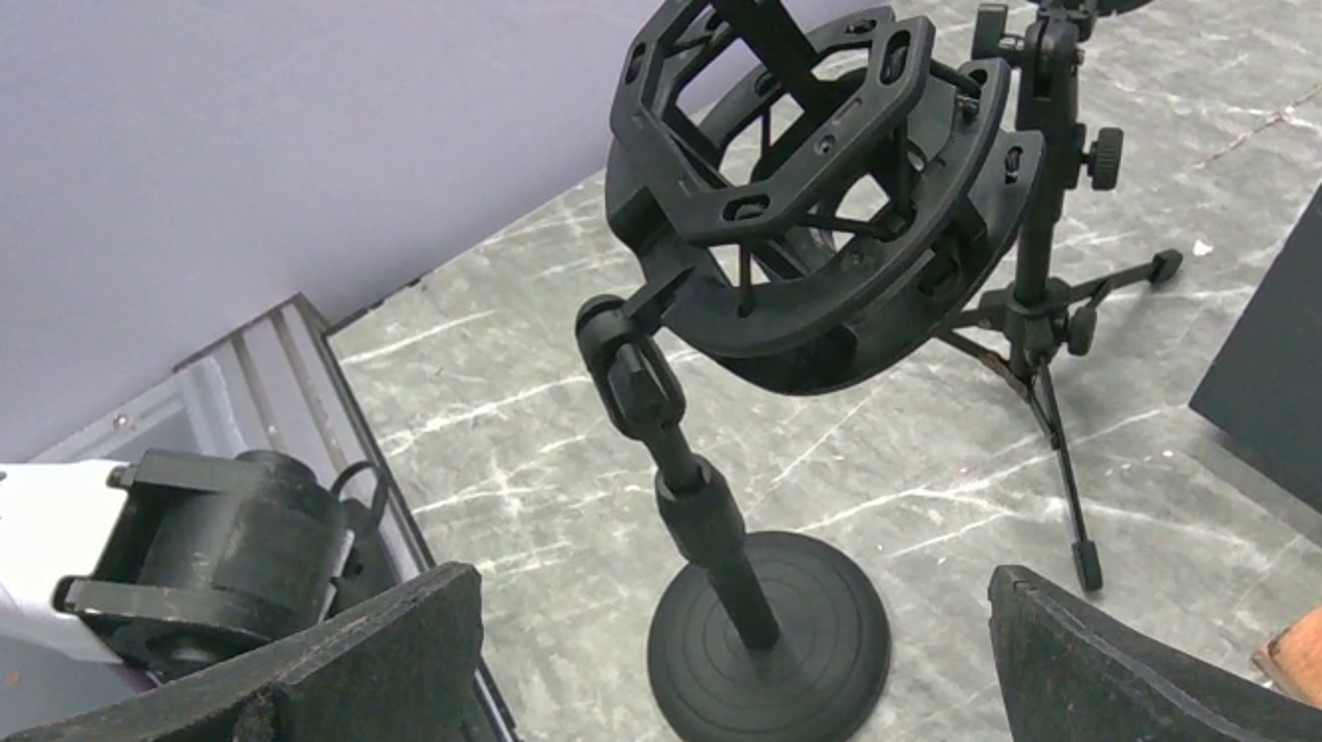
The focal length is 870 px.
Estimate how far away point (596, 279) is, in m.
0.549
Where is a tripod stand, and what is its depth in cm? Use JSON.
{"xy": [1044, 313], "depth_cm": 38.2}
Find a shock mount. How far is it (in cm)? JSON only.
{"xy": [845, 283], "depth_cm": 16.6}
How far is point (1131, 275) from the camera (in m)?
0.437
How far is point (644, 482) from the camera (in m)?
0.459
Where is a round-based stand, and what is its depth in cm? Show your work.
Pixel: (775, 705)
Edge pixels: (661, 709), (876, 598)
Size in the image = sqrt((876 - 661)**2 + (709 - 598)**2) = 242 px
Physical size ~ 10.8 cm
Depth = focal length * physical size / size in the image = 870 * 10.8 / 242 = 38.8 cm
